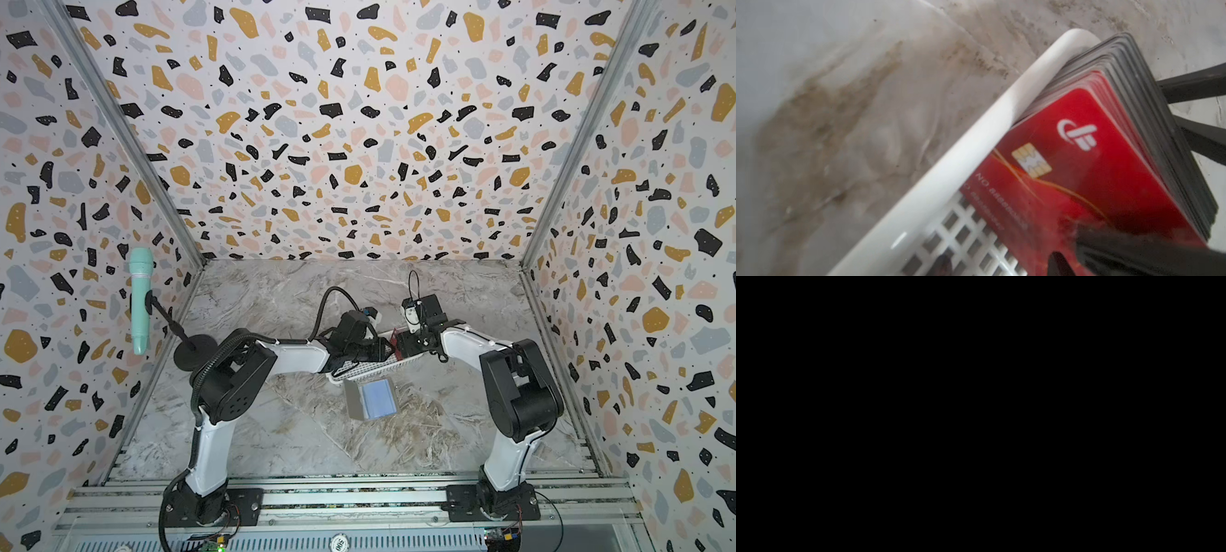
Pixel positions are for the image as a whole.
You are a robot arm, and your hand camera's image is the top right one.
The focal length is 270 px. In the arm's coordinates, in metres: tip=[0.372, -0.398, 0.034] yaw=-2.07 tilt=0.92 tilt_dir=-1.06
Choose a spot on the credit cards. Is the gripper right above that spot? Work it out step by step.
Credit cards: at (1078, 181)
Spot straight below the gripper: (981, 260)
Error right in the image ≈ 0.007 m
Error up in the image ≈ 0.028 m
Image right, in the arm's axes = (cos(yaw), sin(yaw)) = (cos(-2.07), sin(-2.07)) = (-0.479, -0.878)
Image up, in the arm's axes = (-sin(yaw), cos(yaw)) = (0.878, -0.479)
Move = error right * image right + error up * image up = 0.007 * (-0.479, -0.878) + 0.028 * (0.878, -0.479) = (0.021, -0.020) m
Target = tip + move = (0.372, -0.398) + (0.021, -0.020) = (0.393, -0.418) m
Length of the move = sqrt(0.021^2 + (-0.020)^2) = 0.029 m
Lined up (within 0.02 m)? 0.029 >= 0.02, so no
